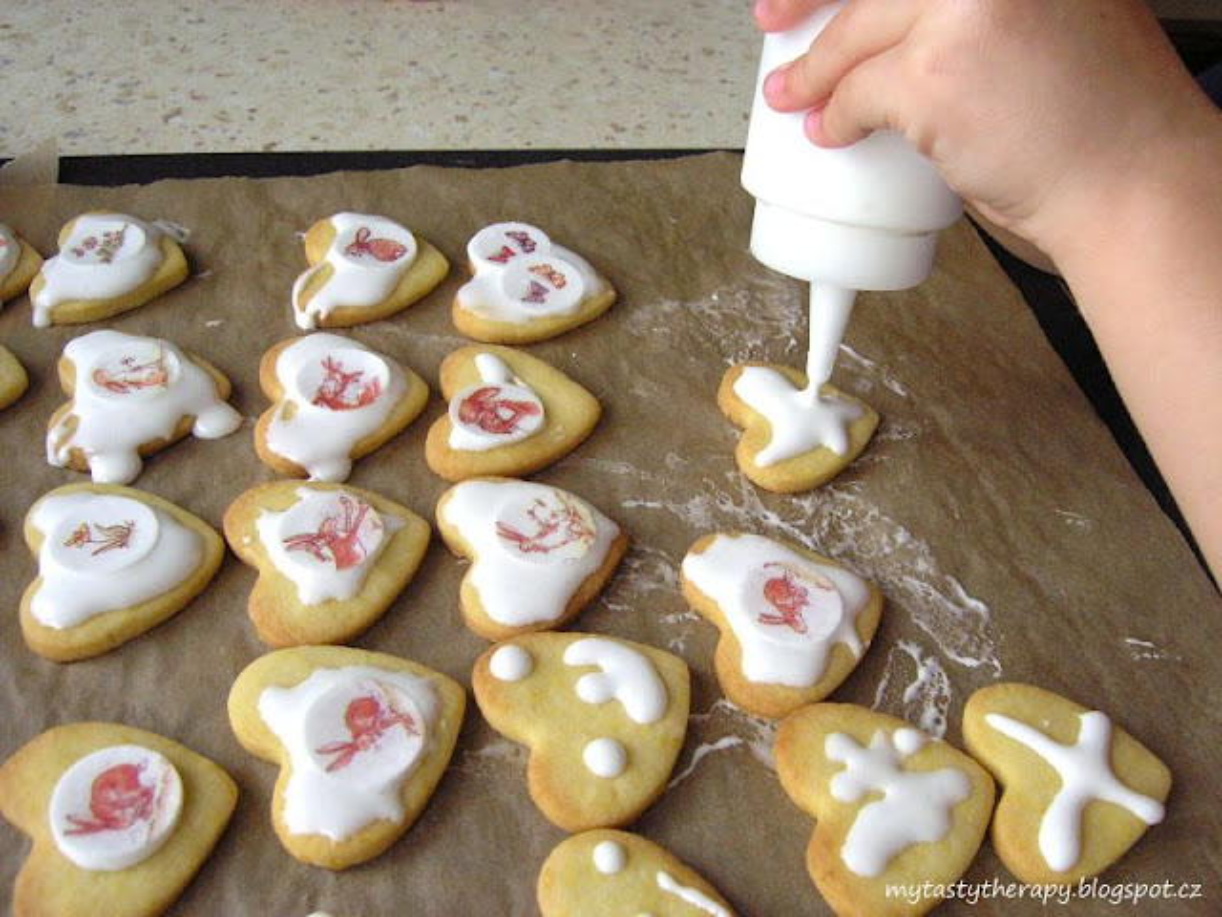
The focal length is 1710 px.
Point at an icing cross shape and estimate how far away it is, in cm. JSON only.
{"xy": [1075, 784], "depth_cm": 39.8}
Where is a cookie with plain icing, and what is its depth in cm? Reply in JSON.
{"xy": [346, 746], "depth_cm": 39.3}
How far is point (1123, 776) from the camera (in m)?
0.40
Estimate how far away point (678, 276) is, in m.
0.53
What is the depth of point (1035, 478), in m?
0.47
